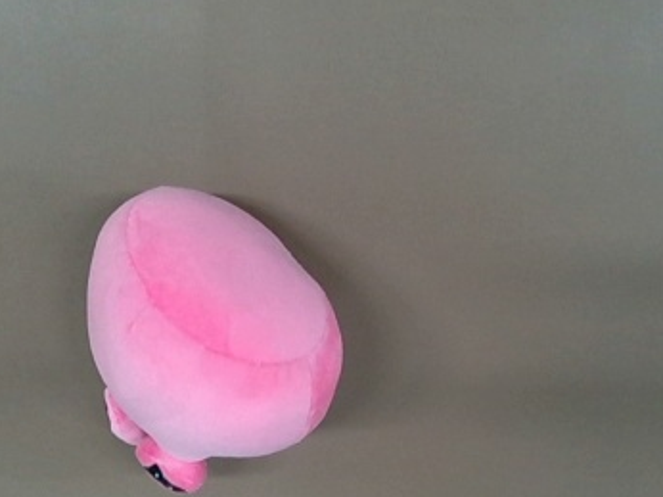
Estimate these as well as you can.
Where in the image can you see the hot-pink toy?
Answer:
column 217, row 329
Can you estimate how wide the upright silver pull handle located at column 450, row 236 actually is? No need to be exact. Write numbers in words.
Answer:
not found
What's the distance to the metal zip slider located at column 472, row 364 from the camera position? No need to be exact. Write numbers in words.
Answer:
not in this picture
